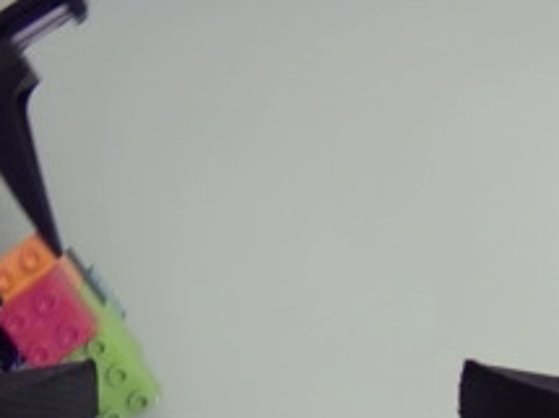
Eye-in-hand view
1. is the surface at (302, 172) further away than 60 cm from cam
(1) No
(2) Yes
1
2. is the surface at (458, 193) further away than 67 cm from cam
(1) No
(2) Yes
1
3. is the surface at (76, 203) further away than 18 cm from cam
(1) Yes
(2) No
1
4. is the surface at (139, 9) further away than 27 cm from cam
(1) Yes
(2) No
1
